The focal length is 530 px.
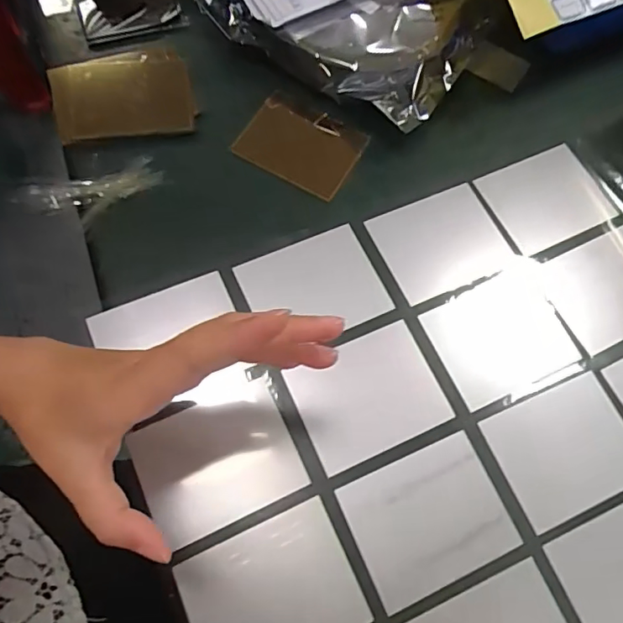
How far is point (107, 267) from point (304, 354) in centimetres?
20.7

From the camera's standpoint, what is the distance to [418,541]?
34.0cm

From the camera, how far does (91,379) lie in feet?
0.803

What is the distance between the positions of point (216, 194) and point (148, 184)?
0.055m

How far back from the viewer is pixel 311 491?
347 millimetres

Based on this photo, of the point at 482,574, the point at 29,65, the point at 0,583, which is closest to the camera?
the point at 482,574

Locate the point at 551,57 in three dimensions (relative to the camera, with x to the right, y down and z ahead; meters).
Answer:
(0.229, -0.243, 0.503)

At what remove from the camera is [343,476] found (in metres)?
0.351

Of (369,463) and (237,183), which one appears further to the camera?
(237,183)

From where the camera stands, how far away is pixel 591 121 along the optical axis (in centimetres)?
47.6

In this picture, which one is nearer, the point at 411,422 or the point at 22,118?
the point at 411,422

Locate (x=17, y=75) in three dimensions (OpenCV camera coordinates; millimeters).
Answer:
(-682, -548, 1222)

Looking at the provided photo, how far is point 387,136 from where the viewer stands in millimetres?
454

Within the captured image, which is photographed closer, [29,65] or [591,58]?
[591,58]

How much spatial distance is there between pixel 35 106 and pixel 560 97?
1229 millimetres

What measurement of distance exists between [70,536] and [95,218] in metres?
0.258

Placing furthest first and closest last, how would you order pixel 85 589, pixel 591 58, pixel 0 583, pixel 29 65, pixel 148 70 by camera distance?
1. pixel 29 65
2. pixel 591 58
3. pixel 148 70
4. pixel 85 589
5. pixel 0 583

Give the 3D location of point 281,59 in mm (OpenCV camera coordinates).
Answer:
(-26, -220, 460)

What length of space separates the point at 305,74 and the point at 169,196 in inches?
6.34

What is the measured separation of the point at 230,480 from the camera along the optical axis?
13.64 inches

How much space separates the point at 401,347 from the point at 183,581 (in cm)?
21.1

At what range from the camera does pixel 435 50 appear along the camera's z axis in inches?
17.53

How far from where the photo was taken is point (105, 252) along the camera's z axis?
0.397 meters
